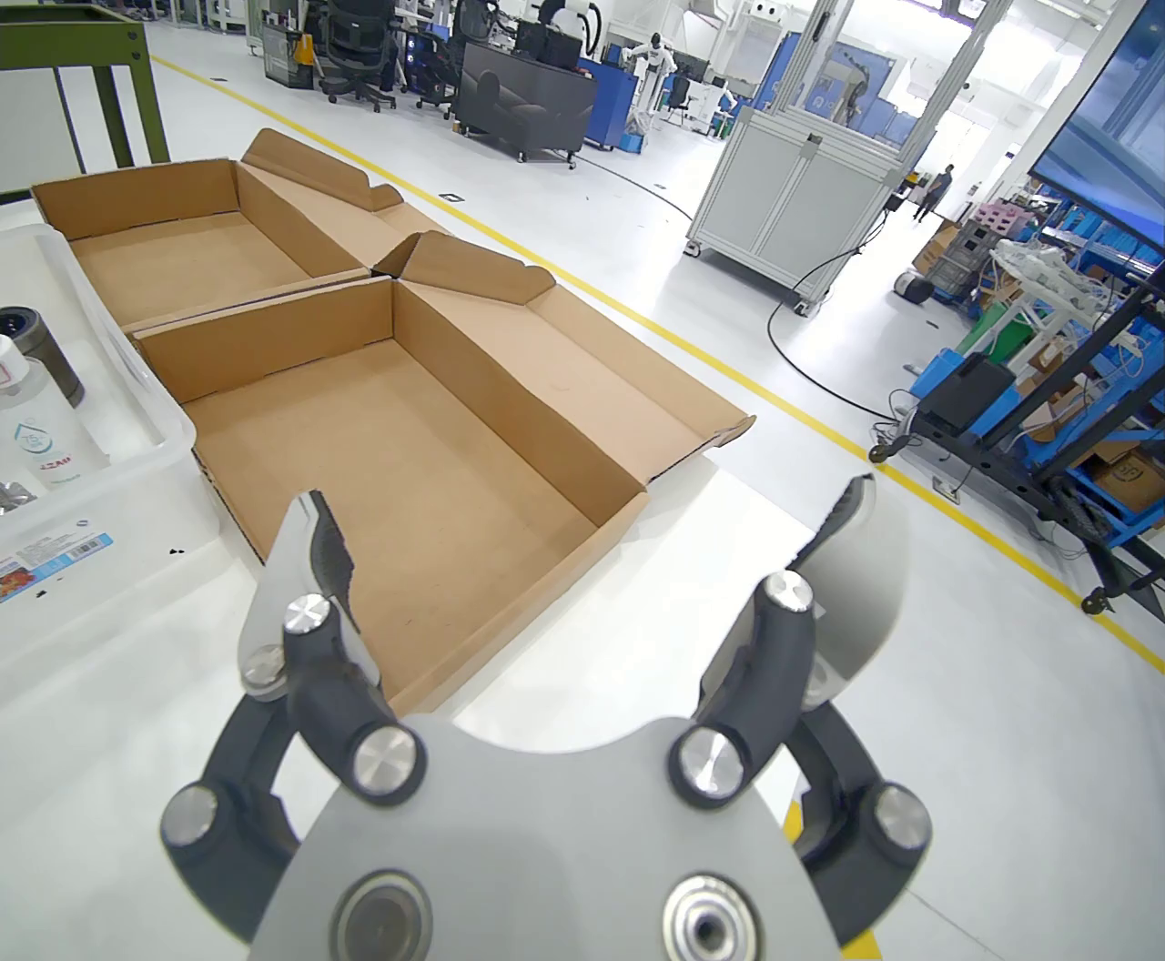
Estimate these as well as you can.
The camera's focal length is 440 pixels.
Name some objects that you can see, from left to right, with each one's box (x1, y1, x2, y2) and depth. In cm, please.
1. open brown cardboard box: [32, 129, 440, 331]; 47.3 cm
2. open brown cardboard box: [136, 232, 753, 713]; 40.8 cm
3. black office chair: [319, 0, 398, 113]; 316.0 cm
4. large display screen: [455, 43, 598, 151]; 312.1 cm
5. blue cabinet: [579, 59, 637, 148]; 431.7 cm
6. white humanoid robot: [626, 32, 676, 124]; 513.5 cm
7. black office chair: [667, 73, 690, 126]; 595.7 cm

